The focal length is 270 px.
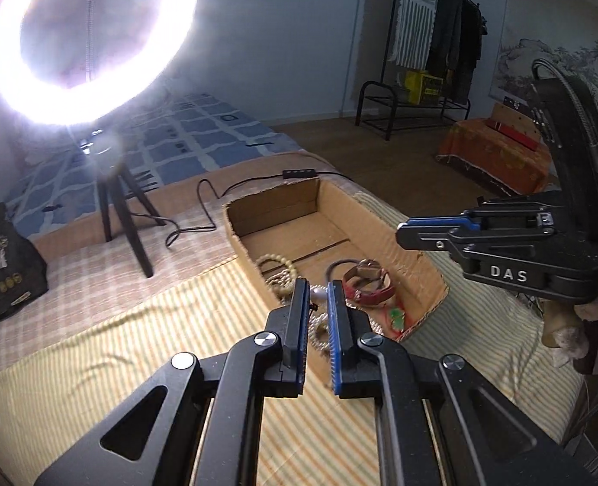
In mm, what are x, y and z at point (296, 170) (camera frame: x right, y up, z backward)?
(-6, 150, -543)

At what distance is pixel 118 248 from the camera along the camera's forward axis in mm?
355

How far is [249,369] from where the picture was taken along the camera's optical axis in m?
0.070

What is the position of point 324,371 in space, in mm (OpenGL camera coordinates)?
(21, -115, -218)

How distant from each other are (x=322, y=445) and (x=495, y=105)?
1.996 metres

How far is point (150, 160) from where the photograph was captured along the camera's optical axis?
618mm

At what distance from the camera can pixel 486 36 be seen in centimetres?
172.0

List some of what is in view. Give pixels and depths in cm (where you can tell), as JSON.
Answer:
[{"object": "small pearl earring", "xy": [318, 291]}, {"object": "striped cloth", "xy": [142, 336], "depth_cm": 25.5}, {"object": "red leather strap", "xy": [369, 284], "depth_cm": 33.0}, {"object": "open cardboard box", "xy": [237, 228]}]

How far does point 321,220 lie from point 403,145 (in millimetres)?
1547

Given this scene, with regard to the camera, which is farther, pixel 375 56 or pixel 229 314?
pixel 375 56

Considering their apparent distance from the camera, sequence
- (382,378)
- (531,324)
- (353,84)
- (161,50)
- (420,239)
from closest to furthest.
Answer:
(382,378), (420,239), (161,50), (531,324), (353,84)

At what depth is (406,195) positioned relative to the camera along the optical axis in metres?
1.170

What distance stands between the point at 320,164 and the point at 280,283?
0.370 metres

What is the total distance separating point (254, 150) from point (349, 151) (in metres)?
0.975

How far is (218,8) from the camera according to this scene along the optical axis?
3.370 ft

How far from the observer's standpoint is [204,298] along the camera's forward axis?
0.306m

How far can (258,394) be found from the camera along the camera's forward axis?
0.066 metres

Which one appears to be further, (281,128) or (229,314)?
(281,128)
